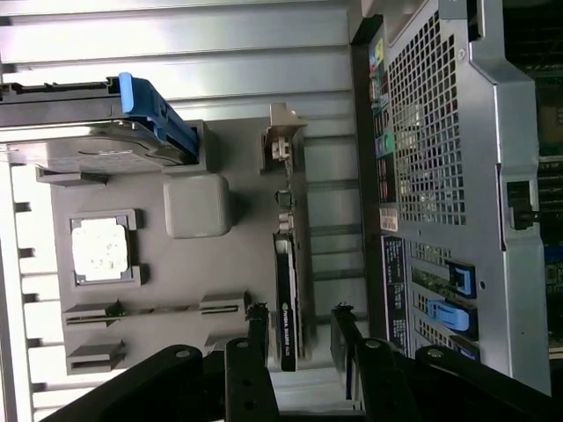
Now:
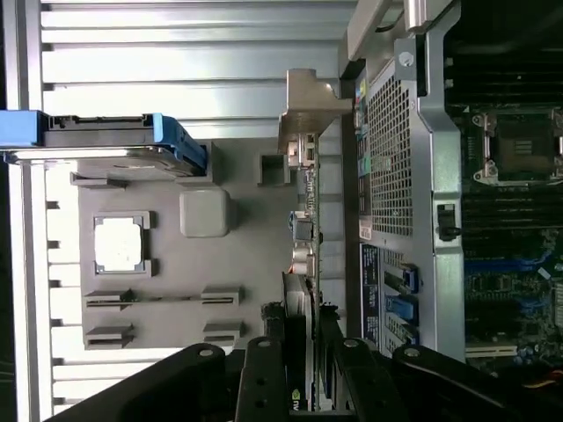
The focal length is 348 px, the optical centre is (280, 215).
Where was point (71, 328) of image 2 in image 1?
[52, 348]
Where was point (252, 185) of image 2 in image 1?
[253, 173]
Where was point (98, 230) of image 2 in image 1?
[75, 234]
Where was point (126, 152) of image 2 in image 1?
[89, 130]
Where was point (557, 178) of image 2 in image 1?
out of view
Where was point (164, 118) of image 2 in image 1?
[134, 80]
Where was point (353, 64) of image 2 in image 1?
[367, 23]
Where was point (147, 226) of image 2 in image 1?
[133, 226]
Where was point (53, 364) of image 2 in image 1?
[32, 390]
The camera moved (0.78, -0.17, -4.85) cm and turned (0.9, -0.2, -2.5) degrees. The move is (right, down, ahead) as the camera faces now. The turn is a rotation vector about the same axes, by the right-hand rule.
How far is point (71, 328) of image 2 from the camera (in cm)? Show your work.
Match in image 1: (52, 348)
Lens distortion: small
Corrected for the turn = (52, 348) rotated by (-0.9, 0.2, 2.5) degrees = (47, 344)
Parallax in x = 47 - 71 = -24 px
Pixels from centre = 47 - 280 = -233 px
Depth = (focal length * move right - pixels from centre * move ahead) / parallax = (348 * 0.78 - (-233) * (-4.85)) / (-24) = (271.44 - 1130.05) / (-24) = -858.61 / (-24) = 35.8 cm
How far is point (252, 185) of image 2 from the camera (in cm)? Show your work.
Match in image 1: (253, 173)
Lens distortion: small
Corrected for the turn = (253, 173) rotated by (-0.9, 0.2, 2.5) degrees = (256, 177)
Parallax in y = 177 - 185 = -8 px, too small to triangulate
Depth by eye ≈ 34.9 cm
